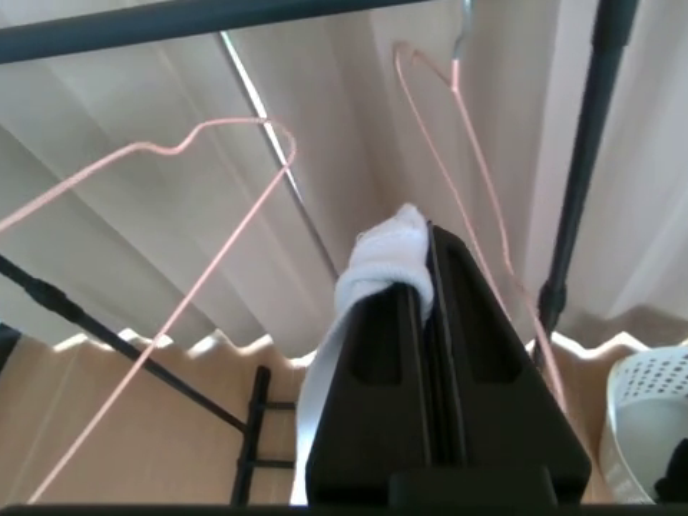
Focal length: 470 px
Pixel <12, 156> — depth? I'd estimate 89.1 cm.
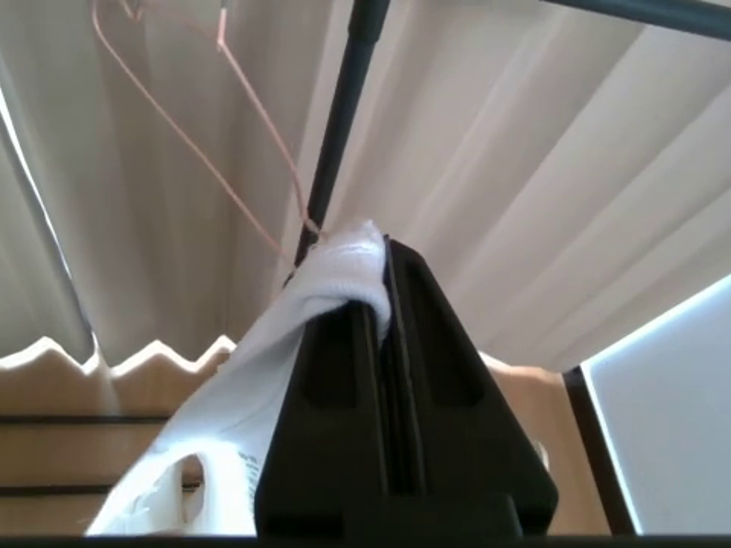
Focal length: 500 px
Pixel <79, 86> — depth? I'd estimate 64.7 cm.
